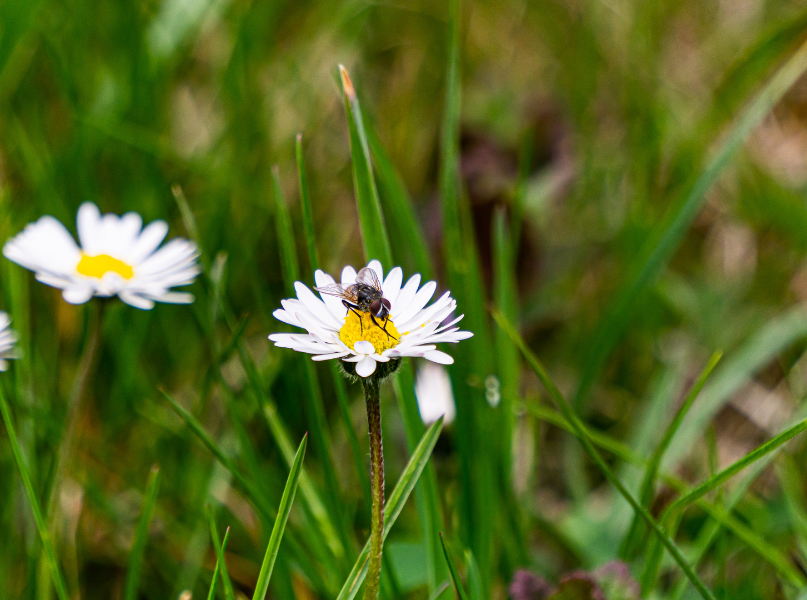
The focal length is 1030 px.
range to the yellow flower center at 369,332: 4.2in.
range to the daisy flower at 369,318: 4.2in.
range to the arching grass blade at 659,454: 4.8in.
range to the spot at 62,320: 7.0in.
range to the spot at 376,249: 4.8in.
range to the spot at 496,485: 5.3in.
